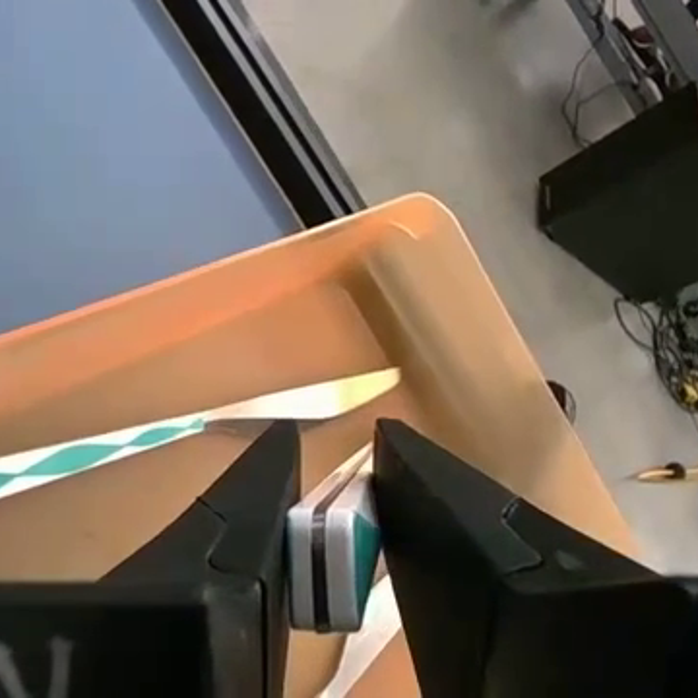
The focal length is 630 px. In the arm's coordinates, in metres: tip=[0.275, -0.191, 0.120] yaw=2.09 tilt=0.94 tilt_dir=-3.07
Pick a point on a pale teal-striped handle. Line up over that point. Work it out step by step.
Pale teal-striped handle: pixel (322, 563)
Where the gripper would land: (119, 547)
Offset right in the image ~ -0.018 m (measured parallel to the ground, though from here the point appears right of the landing spot)
Offset up in the image ~ -0.022 m
Image right, in the arm's axes = (cos(yaw), sin(yaw)) = (cos(2.09), sin(2.09)) = (-0.496, 0.868)
Image up, in the arm's axes = (-sin(yaw), cos(yaw)) = (-0.868, -0.496)
Move = offset right * image right + offset up * image up = -0.018 * (-0.496, 0.868) + (-0.022) * (-0.868, -0.496) = (0.028, -0.005) m
Target = tip + move = (0.275, -0.191) + (0.028, -0.005) = (0.303, -0.196) m
Length of the move = sqrt(0.028**2 + (-0.005)**2) = 0.028 m
Lined up before the move (within 0.02 m)? 0.028 >= 0.02, so no
